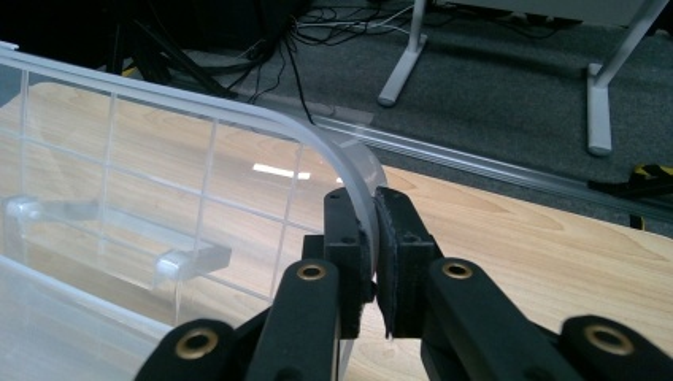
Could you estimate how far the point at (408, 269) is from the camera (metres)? Roughly 0.08 metres from the viewpoint.
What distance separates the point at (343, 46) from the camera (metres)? Looks like 1.66 metres.
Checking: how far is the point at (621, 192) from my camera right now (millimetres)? The point at (621, 192) sits about 1085 millimetres away.
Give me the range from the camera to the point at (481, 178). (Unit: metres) Roughly 1.19 metres from the viewpoint.
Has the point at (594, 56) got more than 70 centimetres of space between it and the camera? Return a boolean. True
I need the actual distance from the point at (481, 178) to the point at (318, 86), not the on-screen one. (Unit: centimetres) Best guess: 77 centimetres.
